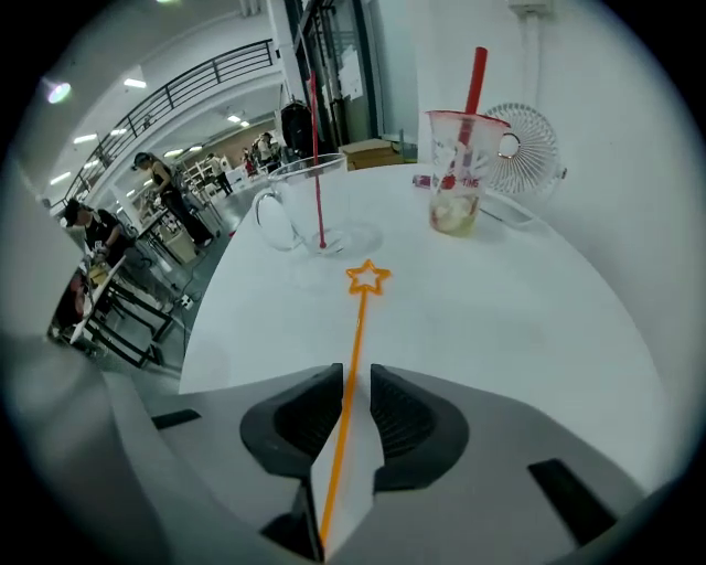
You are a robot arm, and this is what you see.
How much farther away does the point at x=425, y=149 sit than the cup located at x=298, y=204? Reply in plain English.
With the cup located at x=298, y=204 set to zero depth, the point at x=425, y=149 sits at 0.319 m.
Ranking the orange star stick located at x=359, y=321 and the point at x=309, y=369 by distance from the camera, which comes out farther? Reply in plain English.
Depth comparison of the orange star stick located at x=359, y=321 and the point at x=309, y=369: the farther is the orange star stick located at x=359, y=321.
Give me the range from the camera to the point at x=277, y=277. Reply in plain English.
The point at x=277, y=277 lies at roughly 0.185 m from the camera.
Quick one: the point at x=356, y=168 or the point at x=332, y=328, which is farther out from the camera? Reply in plain English.
Checking the point at x=332, y=328 against the point at x=356, y=168, the farther from the camera turns out to be the point at x=356, y=168.
In terms of depth, which comes first from the camera: the point at x=488, y=262 or the point at x=327, y=185? Reply in plain English.
When the point at x=488, y=262 and the point at x=327, y=185 are compared by distance to the camera, the closer is the point at x=327, y=185.
